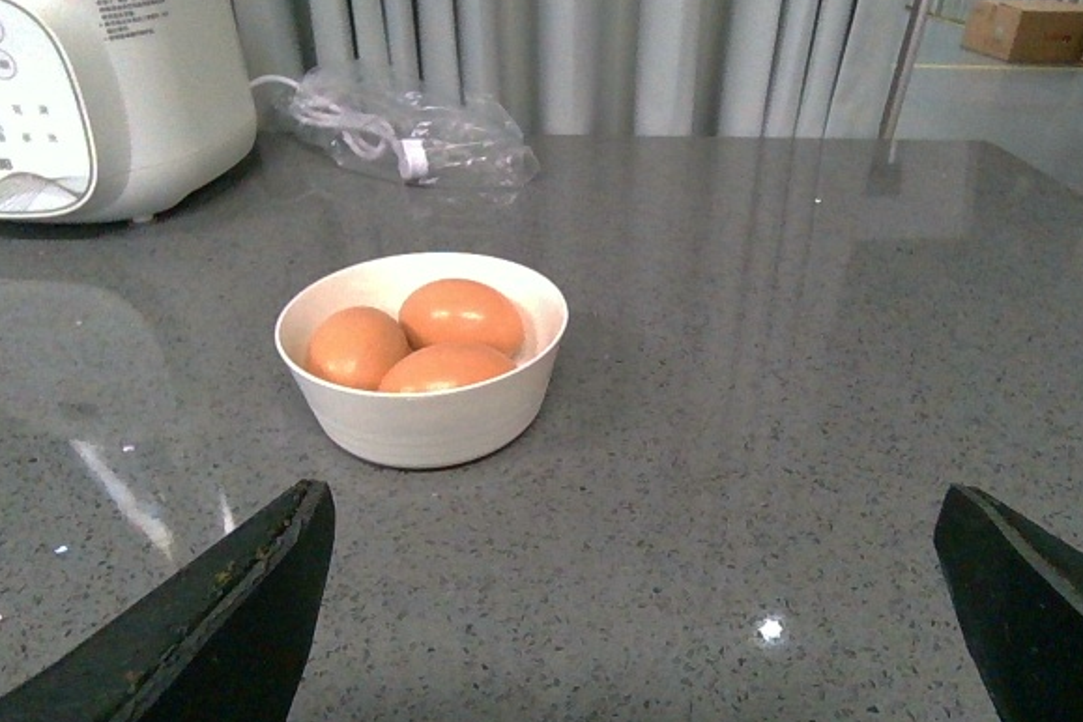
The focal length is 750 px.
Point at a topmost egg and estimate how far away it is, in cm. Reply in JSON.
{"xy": [462, 313], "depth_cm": 33.1}
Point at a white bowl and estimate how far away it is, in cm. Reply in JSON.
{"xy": [423, 419], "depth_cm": 26.9}
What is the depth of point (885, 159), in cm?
65.1
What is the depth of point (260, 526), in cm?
8.7
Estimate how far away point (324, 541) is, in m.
0.10
